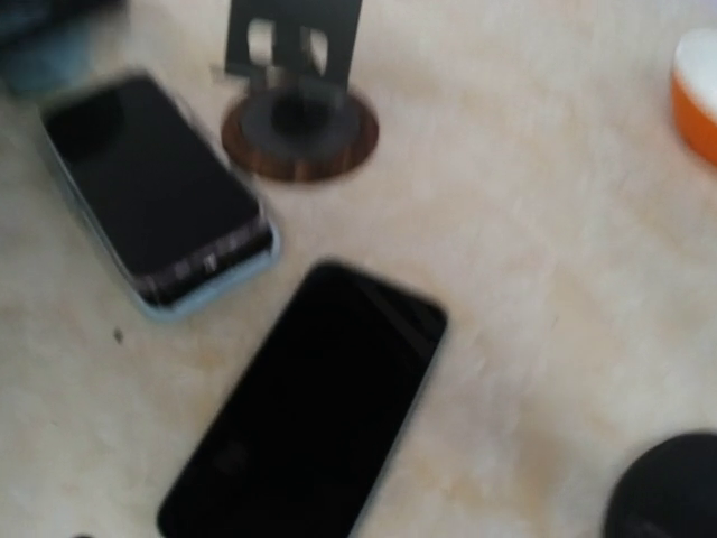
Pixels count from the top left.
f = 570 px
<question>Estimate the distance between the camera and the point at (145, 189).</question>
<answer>I'd estimate 27.6 centimetres.</answer>
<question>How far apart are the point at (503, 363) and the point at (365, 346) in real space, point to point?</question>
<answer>6.5 centimetres</answer>
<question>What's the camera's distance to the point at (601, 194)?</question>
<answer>Its depth is about 32.5 centimetres.</answer>
